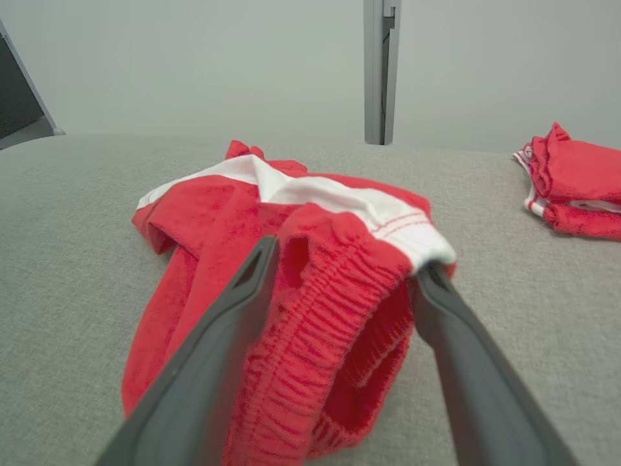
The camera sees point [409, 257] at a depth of 8.6 cm.
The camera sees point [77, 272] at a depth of 25.6 cm.
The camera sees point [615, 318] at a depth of 16.8 cm.
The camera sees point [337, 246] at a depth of 9.5 cm.
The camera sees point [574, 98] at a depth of 51.1 cm.
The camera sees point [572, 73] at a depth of 49.2 cm.
